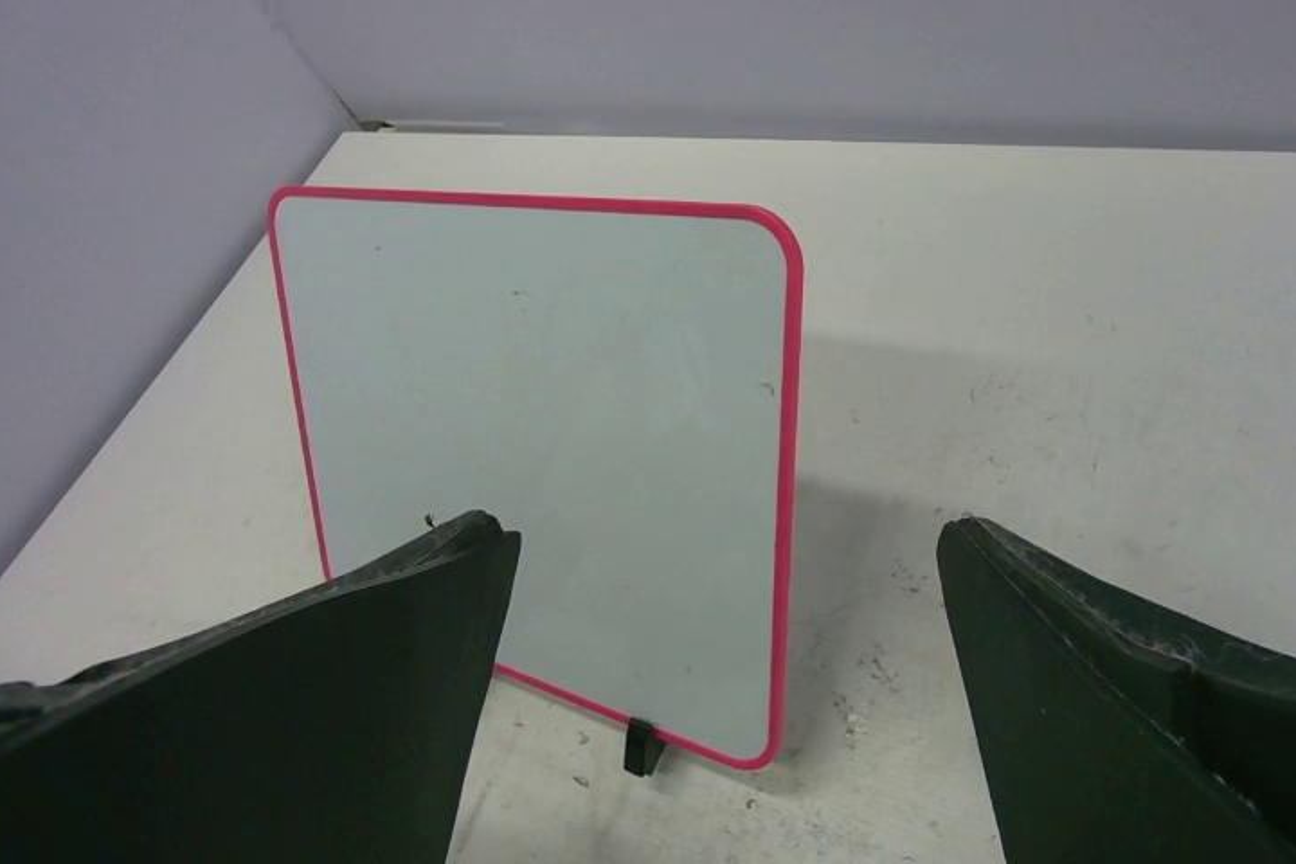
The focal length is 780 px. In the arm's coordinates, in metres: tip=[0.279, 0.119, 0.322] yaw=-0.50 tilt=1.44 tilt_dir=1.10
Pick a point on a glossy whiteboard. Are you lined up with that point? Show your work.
Glossy whiteboard: pixel (540, 341)
Where the gripper would land if it went straight down: (892, 780)
Offset right in the image ≈ -0.131 m
Offset up in the image ≈ 0.177 m
Image right, in the arm's axes = (cos(yaw), sin(yaw)) = (cos(-0.50), sin(-0.50)) = (0.878, -0.479)
Image up, in the arm's axes = (-sin(yaw), cos(yaw)) = (0.479, 0.878)
Move = offset right × image right + offset up × image up = -0.131 × (0.878, -0.479) + 0.177 × (0.479, 0.878) = (-0.030, 0.218) m
New position = tip + move = (0.279, 0.119) + (-0.030, 0.218) = (0.249, 0.337) m
Distance to move = √((-0.030)² + 0.218²) = 0.220 m
Lined up (within 0.02 m)? 0.220 ≥ 0.02, so no
